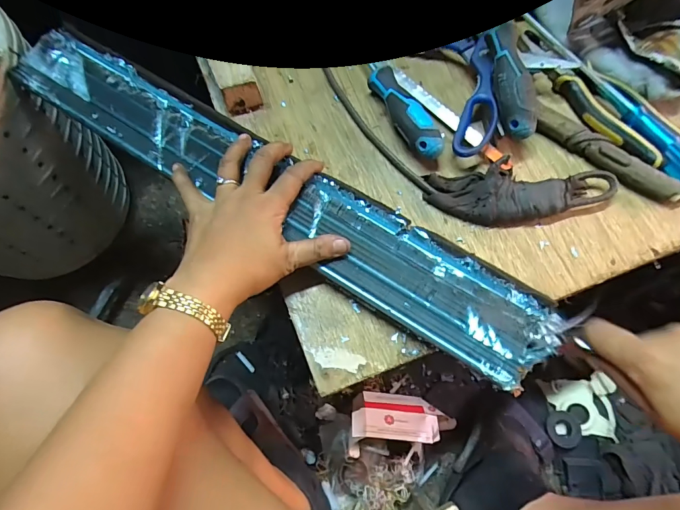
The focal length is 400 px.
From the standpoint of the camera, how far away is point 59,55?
40.3 centimetres

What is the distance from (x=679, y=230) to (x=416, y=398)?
0.393m

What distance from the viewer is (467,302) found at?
331 mm

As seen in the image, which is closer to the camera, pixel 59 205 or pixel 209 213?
pixel 209 213

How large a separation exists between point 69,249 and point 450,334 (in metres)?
0.585

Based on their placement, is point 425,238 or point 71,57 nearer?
point 425,238

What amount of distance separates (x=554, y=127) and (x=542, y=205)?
0.090 m

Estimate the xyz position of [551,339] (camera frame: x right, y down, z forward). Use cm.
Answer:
(17.0, 6.8, 32.8)

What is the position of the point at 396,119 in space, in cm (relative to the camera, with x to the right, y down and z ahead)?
(5.5, -13.4, 39.8)

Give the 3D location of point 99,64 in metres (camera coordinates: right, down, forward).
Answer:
(-0.248, -0.196, 0.403)

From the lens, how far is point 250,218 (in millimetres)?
320

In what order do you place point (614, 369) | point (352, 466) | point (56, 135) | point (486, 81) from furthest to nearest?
point (352, 466)
point (56, 135)
point (486, 81)
point (614, 369)

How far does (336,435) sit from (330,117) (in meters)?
0.461

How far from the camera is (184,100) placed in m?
0.394

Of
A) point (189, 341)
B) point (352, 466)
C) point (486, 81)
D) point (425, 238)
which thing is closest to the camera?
point (189, 341)

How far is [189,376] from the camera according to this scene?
0.815 ft

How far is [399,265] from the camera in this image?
1.117 feet

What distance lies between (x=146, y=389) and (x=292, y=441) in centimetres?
42.2

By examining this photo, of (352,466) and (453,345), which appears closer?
(453,345)

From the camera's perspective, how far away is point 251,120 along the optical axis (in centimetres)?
41.7

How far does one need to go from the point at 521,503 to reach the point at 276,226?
43.8 cm

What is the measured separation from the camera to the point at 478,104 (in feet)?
1.356

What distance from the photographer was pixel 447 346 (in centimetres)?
32.5
